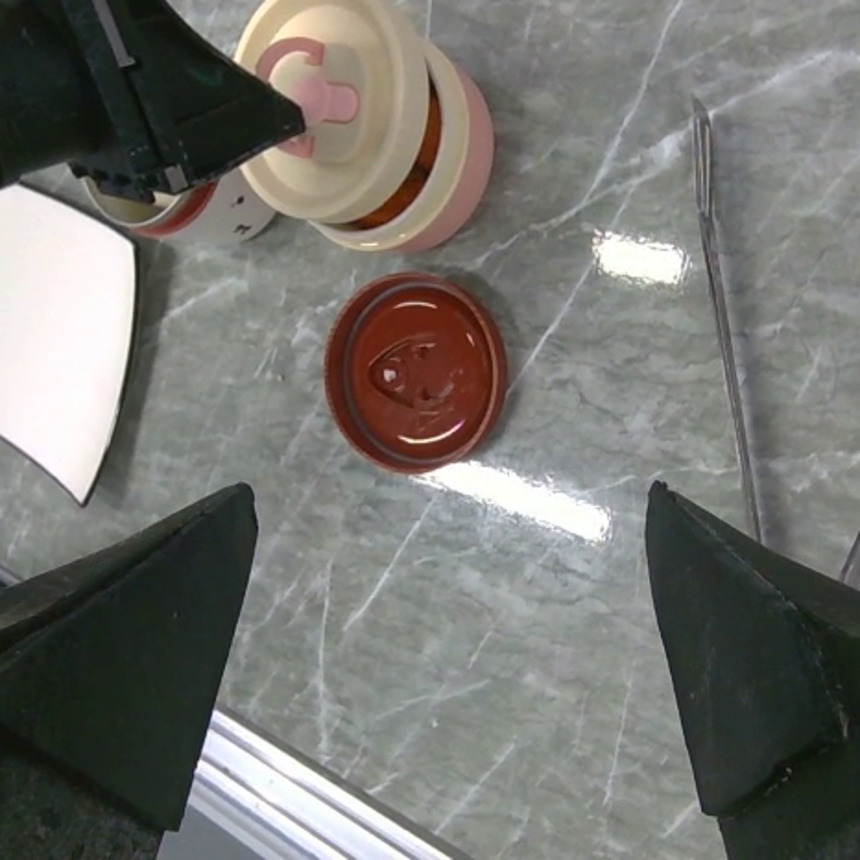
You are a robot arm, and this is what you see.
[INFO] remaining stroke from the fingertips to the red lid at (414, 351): 22.2 cm
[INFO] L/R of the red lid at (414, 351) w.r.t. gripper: left
